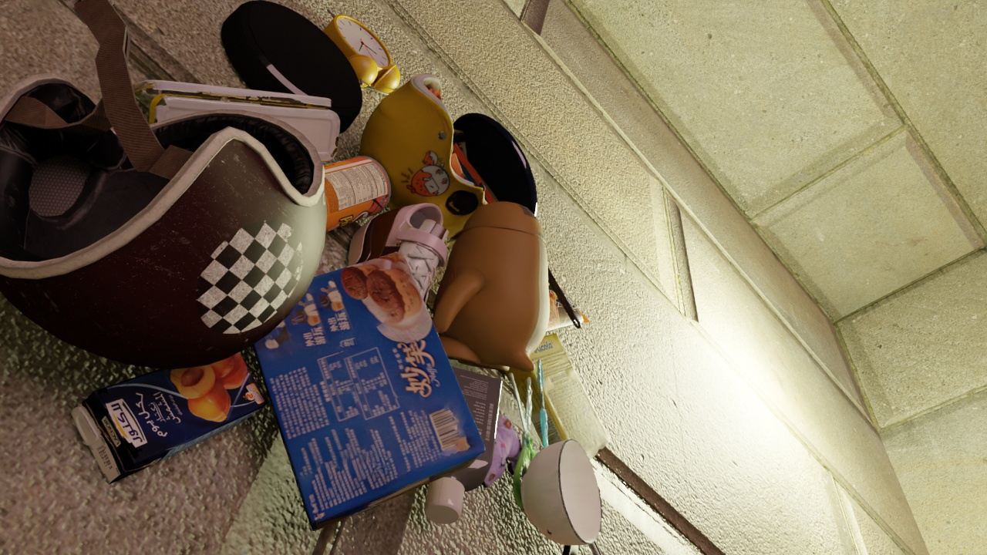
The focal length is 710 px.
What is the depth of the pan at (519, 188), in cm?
104.4
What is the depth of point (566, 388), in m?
0.956
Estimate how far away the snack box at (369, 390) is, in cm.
63.4
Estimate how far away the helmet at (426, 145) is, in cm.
95.0
